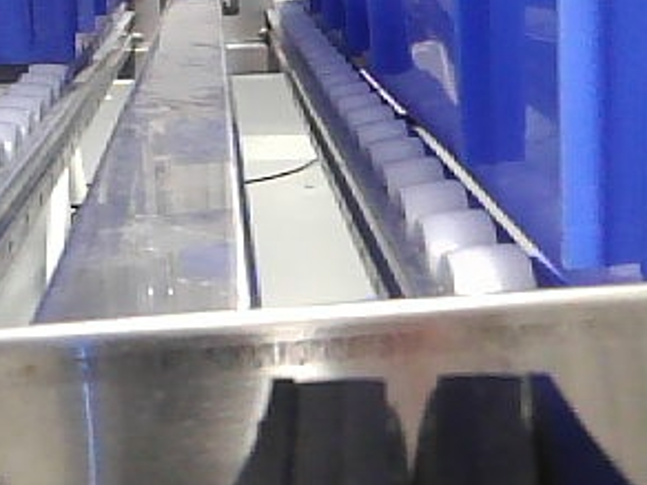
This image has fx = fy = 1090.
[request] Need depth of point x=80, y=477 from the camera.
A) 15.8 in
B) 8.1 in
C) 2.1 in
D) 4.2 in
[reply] B
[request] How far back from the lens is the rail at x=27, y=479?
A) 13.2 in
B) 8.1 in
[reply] B
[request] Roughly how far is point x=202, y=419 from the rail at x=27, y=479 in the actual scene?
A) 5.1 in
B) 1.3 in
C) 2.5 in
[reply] B
